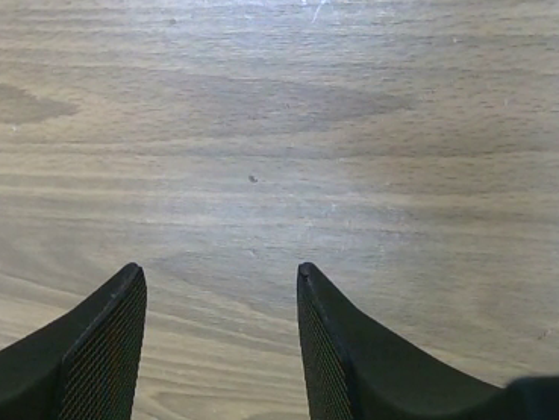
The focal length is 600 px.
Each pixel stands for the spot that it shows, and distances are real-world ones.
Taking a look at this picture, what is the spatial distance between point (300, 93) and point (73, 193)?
112 millimetres

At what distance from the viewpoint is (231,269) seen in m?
0.23

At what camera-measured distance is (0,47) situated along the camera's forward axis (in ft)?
0.80

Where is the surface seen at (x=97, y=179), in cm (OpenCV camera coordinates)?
(-7.6, -1.3, 24.4)

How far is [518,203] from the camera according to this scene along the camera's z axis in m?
0.19

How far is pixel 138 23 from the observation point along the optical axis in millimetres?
217

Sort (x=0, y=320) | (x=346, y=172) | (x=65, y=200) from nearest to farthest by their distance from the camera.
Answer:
(x=346, y=172) → (x=65, y=200) → (x=0, y=320)

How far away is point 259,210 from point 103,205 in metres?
0.07

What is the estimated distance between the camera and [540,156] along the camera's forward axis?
0.18 m

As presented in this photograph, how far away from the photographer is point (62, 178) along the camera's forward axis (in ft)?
0.82

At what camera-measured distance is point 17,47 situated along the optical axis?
240 mm

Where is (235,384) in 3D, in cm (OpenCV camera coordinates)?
(-1.9, 7.3, 24.9)

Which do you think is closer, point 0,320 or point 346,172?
point 346,172

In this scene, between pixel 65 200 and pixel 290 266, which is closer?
pixel 290 266

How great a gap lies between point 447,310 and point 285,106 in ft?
0.29

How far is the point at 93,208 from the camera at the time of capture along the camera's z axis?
0.819 feet

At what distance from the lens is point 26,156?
10.03 inches

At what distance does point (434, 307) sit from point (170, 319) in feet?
0.36

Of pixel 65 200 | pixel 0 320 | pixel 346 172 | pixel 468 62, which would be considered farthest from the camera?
pixel 0 320

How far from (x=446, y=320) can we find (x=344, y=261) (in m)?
0.04

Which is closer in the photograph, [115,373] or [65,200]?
[115,373]

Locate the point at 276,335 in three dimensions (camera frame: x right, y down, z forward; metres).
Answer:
(-0.001, 0.049, 0.235)

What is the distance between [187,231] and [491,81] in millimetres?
124
